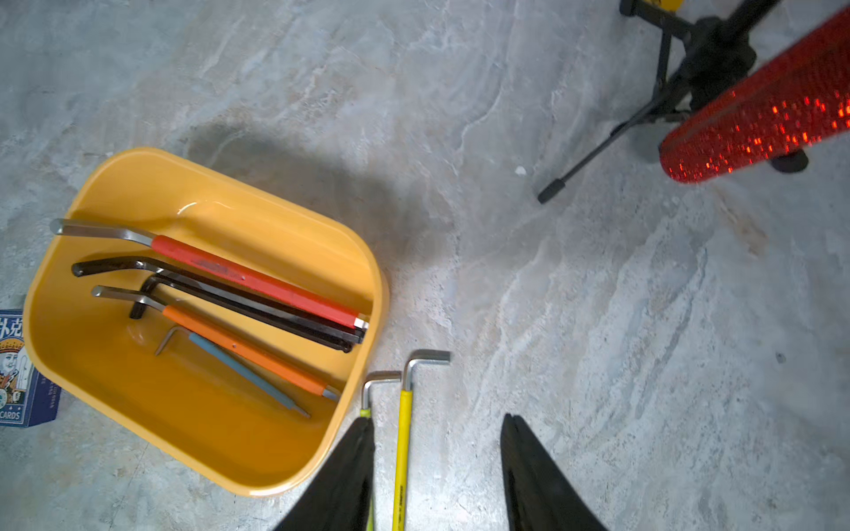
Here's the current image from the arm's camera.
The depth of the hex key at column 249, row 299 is 24.4 cm.
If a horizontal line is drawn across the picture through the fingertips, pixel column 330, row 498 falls below it.
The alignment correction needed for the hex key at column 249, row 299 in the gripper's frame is 14.9 cm to the left and 4.7 cm down.
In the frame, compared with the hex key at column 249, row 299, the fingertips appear lower.
